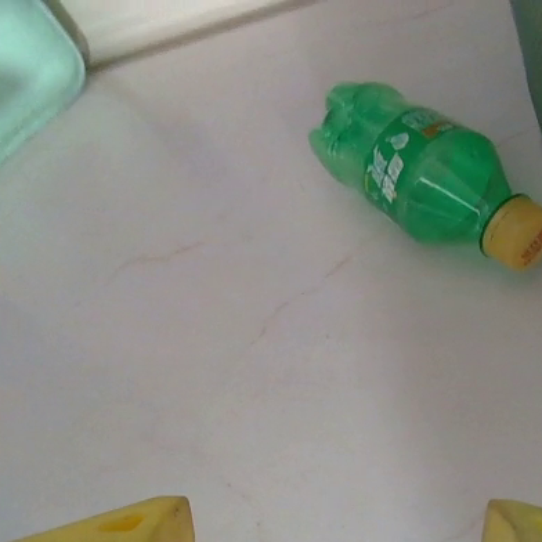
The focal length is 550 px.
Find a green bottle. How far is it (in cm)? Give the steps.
Pixel: (430, 172)
Edge pixels: (406, 232), (462, 127)
Span in the image = √((462 − 406)² + (232 − 127)²) = 119 px
True span ≈ 5.6 cm
Distance = focal length × true span ÷ span in the image = 550 × 5.6 ÷ 119 = 25.9 cm
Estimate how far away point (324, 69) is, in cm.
44.1
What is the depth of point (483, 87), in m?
0.352
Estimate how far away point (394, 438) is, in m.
0.256
